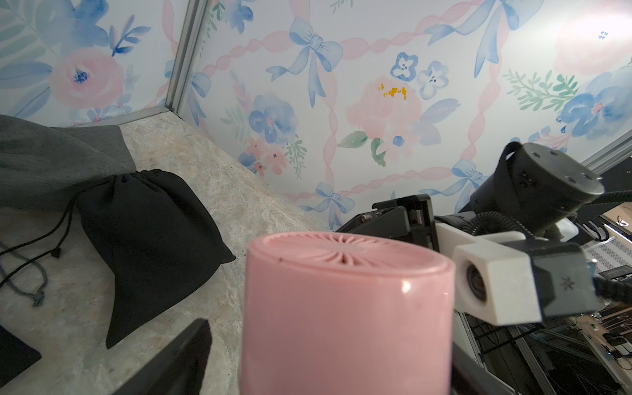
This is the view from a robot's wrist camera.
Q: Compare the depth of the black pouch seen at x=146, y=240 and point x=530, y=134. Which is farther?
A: point x=530, y=134
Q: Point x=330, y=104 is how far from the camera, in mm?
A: around 610 mm
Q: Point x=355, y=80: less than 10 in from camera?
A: no
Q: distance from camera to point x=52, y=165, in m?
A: around 0.299 m
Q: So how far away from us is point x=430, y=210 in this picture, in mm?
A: around 151 mm
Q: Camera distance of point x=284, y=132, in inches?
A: around 26.7 in
